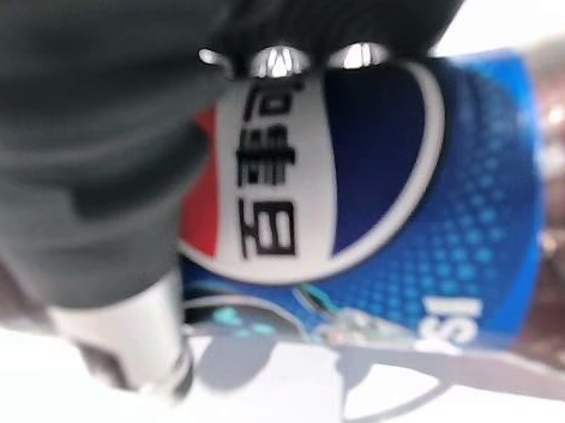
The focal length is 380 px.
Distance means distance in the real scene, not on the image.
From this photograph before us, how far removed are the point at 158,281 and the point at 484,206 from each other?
5.5 centimetres

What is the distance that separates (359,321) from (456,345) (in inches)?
0.70

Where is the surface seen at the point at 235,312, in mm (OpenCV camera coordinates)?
(-10, 21, 76)

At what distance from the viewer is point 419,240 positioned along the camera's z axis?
65 mm

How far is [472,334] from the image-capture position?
0.221 feet

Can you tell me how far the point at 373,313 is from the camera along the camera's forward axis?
0.227 ft

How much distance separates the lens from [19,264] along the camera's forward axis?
0.054 meters

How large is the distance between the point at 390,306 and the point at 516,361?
0.027 metres

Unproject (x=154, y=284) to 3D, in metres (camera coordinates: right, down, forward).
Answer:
(-0.022, 0.012, 0.062)

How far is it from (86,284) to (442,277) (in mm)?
58

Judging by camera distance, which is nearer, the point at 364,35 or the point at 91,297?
the point at 91,297

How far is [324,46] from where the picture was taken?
0.083m

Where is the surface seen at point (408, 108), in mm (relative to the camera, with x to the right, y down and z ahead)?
(21, -17, 69)

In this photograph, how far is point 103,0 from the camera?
4.1 cm

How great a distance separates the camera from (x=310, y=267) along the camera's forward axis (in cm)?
6.9

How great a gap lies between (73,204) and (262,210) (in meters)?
0.032

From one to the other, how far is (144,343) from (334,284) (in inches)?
1.47

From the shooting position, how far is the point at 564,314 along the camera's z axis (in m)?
0.063

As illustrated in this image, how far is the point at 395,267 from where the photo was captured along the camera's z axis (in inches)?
2.61
